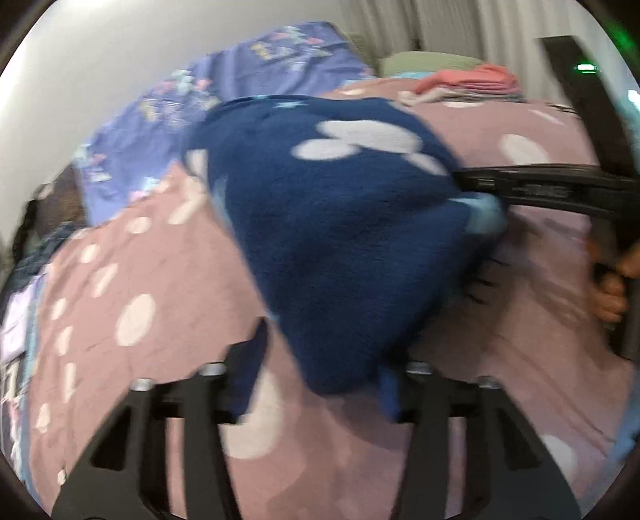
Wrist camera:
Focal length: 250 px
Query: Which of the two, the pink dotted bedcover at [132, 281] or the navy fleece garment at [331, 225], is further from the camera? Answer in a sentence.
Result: Given the pink dotted bedcover at [132, 281] and the navy fleece garment at [331, 225], the farther one from the lens is the pink dotted bedcover.
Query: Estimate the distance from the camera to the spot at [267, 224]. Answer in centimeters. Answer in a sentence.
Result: In this image, the depth of the spot at [267, 224] is roughly 11.0 centimetres.
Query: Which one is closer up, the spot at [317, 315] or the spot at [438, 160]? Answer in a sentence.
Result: Looking at the spot at [317, 315] and the spot at [438, 160], the camera sits closer to the spot at [317, 315].
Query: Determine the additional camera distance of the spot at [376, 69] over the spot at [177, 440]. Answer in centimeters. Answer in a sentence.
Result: Measured from the camera, the spot at [376, 69] sits behind the spot at [177, 440] by 93.4 centimetres.
